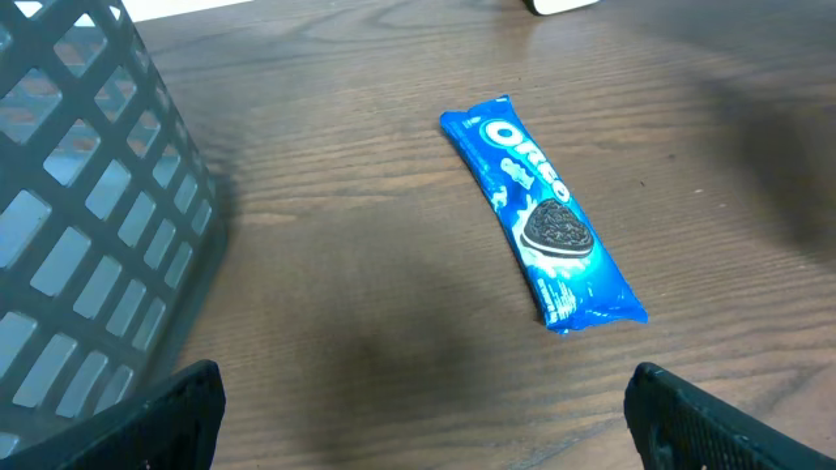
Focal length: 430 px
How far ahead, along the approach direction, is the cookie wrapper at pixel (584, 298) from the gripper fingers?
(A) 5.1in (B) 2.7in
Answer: A
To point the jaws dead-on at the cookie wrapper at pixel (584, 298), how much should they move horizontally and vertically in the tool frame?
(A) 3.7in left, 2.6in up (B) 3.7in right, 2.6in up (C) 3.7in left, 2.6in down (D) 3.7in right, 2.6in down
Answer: D
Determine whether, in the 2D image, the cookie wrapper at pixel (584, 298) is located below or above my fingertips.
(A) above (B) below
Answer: A
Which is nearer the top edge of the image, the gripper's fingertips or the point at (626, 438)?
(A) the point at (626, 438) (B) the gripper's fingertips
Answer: B
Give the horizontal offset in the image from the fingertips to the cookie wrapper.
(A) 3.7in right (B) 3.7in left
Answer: A
